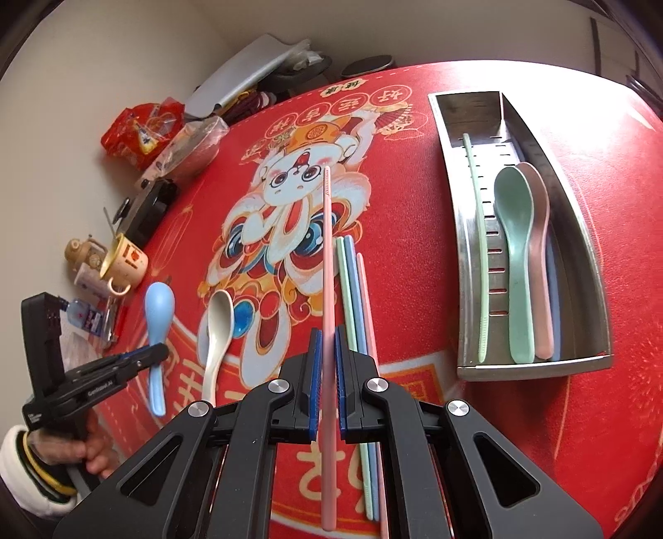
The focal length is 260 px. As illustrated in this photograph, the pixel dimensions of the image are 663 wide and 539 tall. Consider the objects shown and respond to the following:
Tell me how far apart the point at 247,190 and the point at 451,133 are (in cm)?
28.9

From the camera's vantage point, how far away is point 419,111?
272mm

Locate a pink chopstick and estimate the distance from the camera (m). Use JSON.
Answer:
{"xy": [327, 265], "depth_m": 0.153}

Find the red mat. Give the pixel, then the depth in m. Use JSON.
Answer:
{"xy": [414, 186], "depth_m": 0.220}

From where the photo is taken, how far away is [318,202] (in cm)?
26.7

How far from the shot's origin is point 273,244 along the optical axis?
10.58 inches

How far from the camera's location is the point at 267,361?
0.205m

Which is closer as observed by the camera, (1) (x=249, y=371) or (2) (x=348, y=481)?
(2) (x=348, y=481)

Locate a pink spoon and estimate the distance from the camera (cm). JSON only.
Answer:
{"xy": [541, 248], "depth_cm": 12.2}

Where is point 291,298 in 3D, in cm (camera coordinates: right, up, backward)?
(-3.1, -2.0, -22.4)

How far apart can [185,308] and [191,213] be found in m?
0.218

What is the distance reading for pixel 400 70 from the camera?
0.358 meters

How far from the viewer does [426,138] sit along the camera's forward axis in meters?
0.243

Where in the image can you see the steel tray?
(588, 265)

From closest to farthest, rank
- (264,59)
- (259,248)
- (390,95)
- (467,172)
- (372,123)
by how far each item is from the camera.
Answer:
1. (467,172)
2. (259,248)
3. (372,123)
4. (390,95)
5. (264,59)

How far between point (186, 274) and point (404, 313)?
0.303m

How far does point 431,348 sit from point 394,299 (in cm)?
4.5

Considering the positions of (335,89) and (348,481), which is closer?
(348,481)

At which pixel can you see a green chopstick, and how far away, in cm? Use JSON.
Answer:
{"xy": [483, 248], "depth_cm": 16.3}

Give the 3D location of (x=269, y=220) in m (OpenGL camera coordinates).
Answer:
(-0.067, 0.065, -0.293)

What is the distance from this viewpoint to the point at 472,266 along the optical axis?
16.1 cm

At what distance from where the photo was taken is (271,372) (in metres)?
0.199

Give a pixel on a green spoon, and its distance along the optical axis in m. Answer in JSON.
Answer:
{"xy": [514, 248], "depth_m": 0.139}
